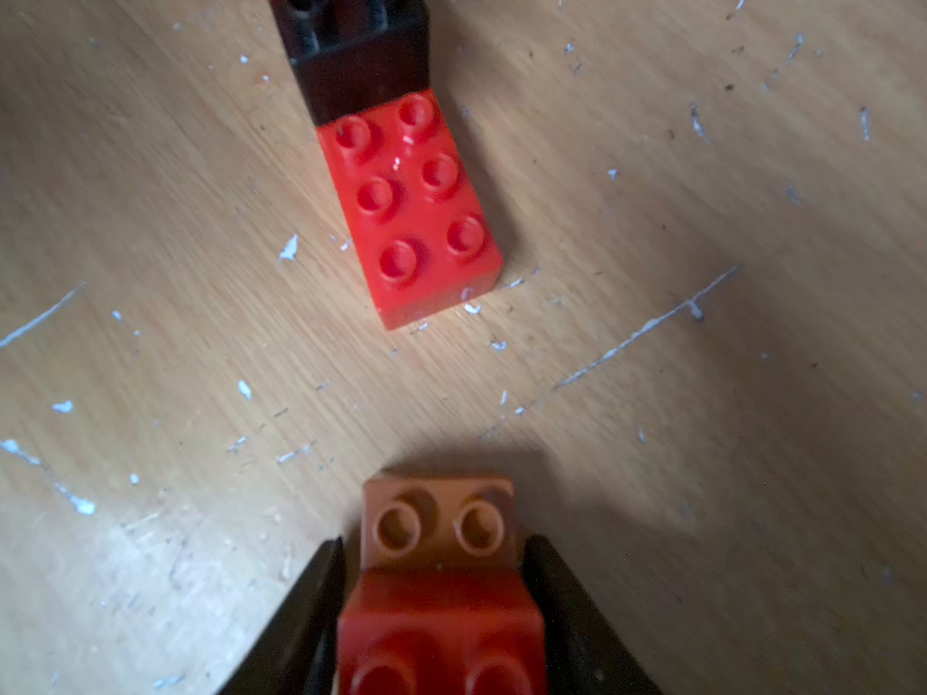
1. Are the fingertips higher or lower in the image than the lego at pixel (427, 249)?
lower
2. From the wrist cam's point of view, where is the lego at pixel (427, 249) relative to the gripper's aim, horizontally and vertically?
0 mm to the right and 61 mm up
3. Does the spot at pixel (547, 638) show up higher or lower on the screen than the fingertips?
lower
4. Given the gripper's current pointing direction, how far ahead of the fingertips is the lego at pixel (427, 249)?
30 mm
